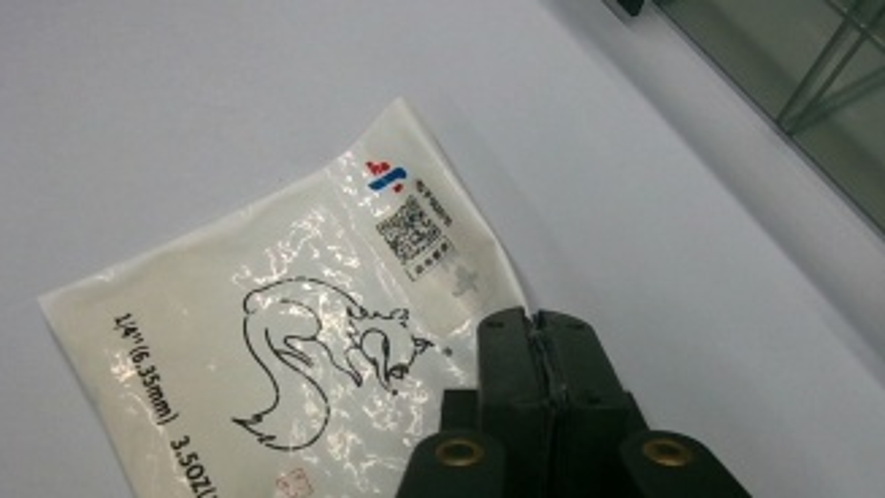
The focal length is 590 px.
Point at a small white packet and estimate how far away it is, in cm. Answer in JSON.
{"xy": [269, 345], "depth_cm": 11.6}
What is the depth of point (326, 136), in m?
0.14
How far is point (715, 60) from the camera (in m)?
0.14
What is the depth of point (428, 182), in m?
0.13
